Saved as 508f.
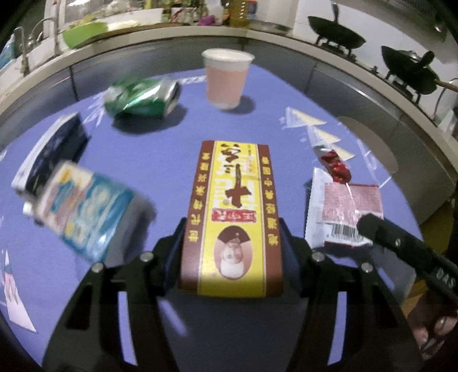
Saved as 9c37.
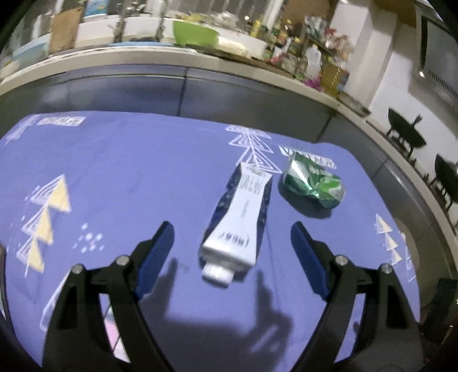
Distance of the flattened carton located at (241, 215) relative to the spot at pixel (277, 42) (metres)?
1.198m
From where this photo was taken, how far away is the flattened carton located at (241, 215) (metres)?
0.153m
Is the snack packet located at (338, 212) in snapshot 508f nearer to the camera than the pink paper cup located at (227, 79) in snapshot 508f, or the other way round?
the snack packet
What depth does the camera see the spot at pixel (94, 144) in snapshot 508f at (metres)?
0.174m
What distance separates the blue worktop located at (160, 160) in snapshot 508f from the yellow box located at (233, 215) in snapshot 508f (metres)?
0.106m
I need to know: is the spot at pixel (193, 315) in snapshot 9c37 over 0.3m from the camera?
nope
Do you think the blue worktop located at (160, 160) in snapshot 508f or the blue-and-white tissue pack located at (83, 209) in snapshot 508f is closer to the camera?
the blue-and-white tissue pack
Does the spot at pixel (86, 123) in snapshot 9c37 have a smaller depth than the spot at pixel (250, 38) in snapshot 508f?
yep
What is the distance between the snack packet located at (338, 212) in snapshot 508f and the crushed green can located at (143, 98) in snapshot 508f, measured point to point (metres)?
0.227m
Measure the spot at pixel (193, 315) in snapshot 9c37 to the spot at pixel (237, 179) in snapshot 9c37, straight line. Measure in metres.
0.145m
